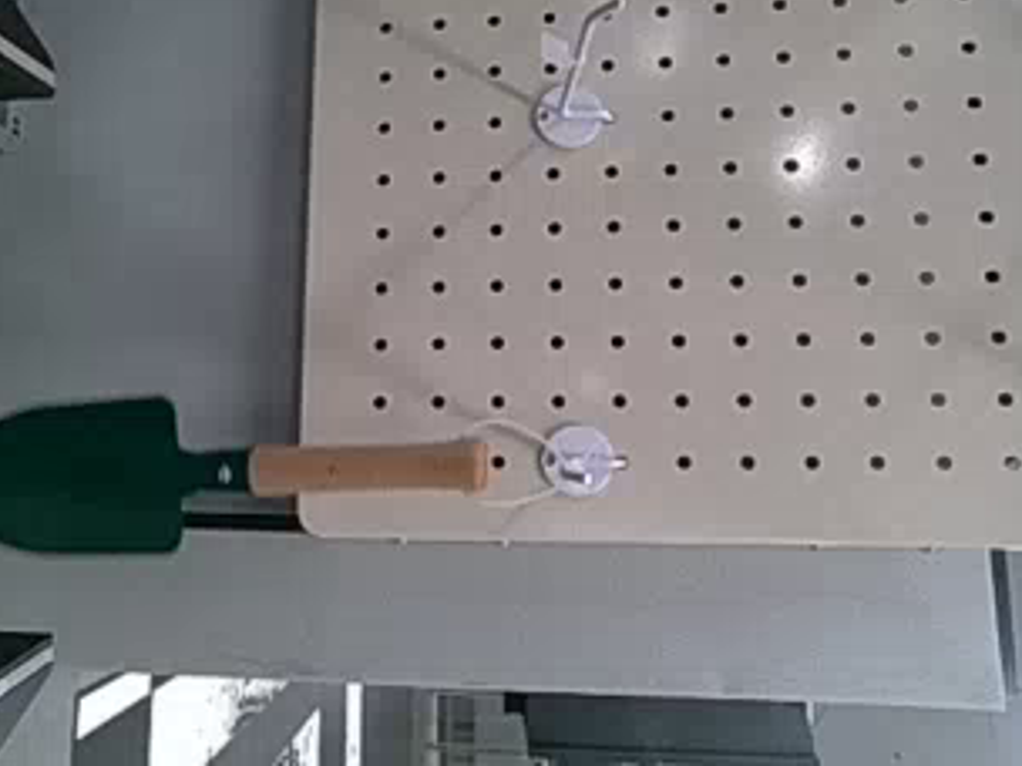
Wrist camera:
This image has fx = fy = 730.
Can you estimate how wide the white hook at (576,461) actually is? 3.4 centimetres
